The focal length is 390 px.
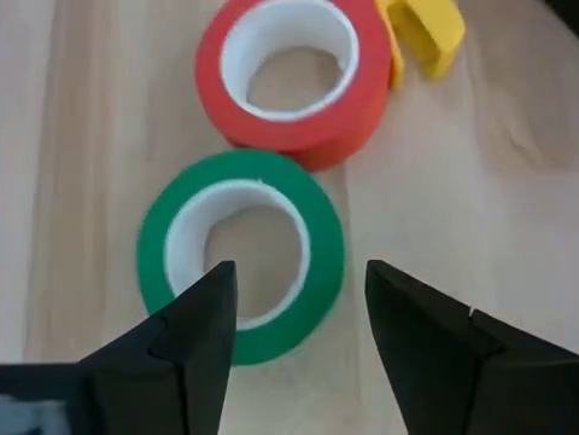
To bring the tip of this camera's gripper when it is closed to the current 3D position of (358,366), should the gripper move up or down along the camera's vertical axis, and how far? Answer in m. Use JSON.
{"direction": "down", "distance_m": 0.027}

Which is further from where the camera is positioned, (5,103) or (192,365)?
(5,103)

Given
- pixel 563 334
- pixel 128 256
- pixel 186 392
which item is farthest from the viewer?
pixel 128 256

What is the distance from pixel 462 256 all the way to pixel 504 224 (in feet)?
0.054

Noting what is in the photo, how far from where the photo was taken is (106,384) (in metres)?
0.037

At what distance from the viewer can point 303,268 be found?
0.106 m

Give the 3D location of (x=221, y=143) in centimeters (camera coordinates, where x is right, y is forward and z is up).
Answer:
(-2.5, 14.4, 2.7)

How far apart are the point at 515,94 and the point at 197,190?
10.7 cm

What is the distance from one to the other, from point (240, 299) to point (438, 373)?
0.242 feet

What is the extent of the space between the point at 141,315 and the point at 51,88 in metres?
0.105

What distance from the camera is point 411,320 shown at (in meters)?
0.081

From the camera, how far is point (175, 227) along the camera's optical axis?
116 millimetres

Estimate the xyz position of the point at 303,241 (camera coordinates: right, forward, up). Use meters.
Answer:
(0.004, 0.107, -0.006)

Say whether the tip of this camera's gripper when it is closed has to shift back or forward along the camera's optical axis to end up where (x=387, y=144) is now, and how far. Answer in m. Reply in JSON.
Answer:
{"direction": "forward", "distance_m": 0.025}

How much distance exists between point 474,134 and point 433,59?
0.028 meters

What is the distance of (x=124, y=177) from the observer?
0.147 m

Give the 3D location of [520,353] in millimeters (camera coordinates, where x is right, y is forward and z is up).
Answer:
(35, 61, -21)

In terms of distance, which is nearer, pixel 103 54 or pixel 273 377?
pixel 273 377

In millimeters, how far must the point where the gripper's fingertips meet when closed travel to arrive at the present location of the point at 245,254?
33

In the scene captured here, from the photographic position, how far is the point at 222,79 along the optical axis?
122 mm

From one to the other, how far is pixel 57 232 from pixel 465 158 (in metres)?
0.149

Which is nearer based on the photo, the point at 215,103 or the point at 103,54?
the point at 215,103

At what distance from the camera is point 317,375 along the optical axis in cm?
12.3

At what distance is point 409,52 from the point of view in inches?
5.46

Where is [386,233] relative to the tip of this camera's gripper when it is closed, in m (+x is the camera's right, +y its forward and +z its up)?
(0.026, 0.019, 0.013)

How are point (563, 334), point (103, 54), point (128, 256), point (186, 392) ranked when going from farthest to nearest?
point (103, 54), point (128, 256), point (563, 334), point (186, 392)

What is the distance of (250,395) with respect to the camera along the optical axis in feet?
0.410
